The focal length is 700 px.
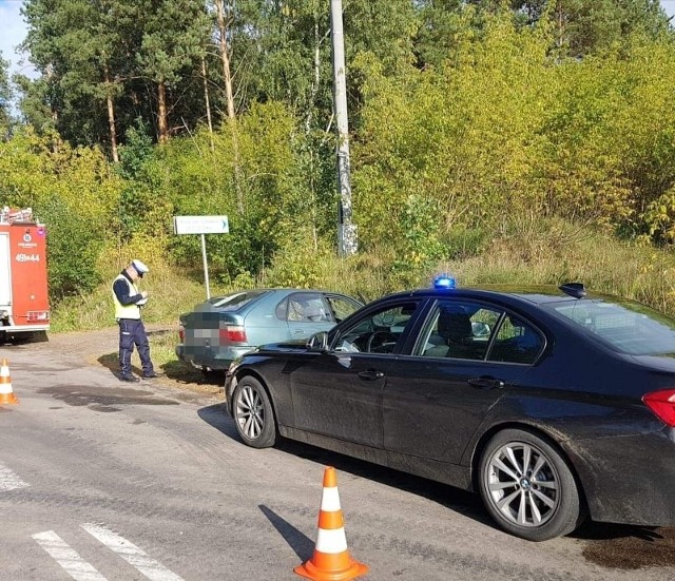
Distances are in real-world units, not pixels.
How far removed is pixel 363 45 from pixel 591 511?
29805 millimetres

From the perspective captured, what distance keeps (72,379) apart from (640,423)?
31.8ft

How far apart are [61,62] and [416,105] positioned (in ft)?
103

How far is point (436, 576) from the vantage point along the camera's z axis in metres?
3.91

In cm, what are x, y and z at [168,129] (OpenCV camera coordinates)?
(-960, -915, 3969)

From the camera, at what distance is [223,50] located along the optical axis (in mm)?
31656

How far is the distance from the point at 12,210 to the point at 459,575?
16.2 meters

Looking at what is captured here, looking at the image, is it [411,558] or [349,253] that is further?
[349,253]

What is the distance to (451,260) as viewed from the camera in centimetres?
1527

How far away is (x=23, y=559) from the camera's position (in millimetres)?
4164

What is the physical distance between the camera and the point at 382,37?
31.3m

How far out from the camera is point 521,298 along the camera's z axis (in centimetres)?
485

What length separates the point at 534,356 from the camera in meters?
4.47

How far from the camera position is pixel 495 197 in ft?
54.6

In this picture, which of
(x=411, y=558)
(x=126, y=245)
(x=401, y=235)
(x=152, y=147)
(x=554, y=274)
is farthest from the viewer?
(x=152, y=147)

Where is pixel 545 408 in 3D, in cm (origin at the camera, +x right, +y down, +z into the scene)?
(126, 72, 424)

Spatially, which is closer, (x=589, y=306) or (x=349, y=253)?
(x=589, y=306)

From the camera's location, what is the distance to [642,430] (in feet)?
12.6

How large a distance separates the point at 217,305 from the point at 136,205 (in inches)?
937

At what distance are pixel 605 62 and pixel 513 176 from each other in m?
6.89

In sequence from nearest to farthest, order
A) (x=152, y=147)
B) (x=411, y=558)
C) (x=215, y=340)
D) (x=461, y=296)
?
(x=411, y=558) → (x=461, y=296) → (x=215, y=340) → (x=152, y=147)

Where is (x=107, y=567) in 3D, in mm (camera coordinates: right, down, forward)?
(-1330, 1600, 4039)

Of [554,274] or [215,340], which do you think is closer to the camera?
[215,340]
